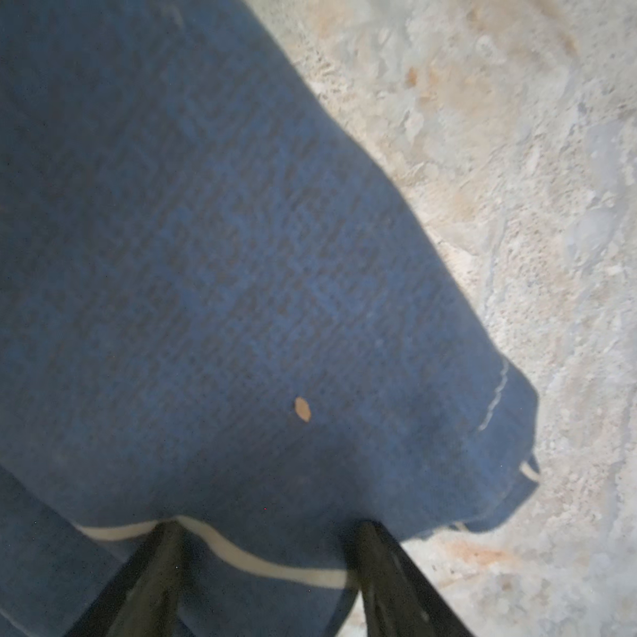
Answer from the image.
In the end effector's own frame, reaching the cloth near (82, 206) takes a move of 3.7 cm to the left, 7.6 cm up and 0.8 cm forward.
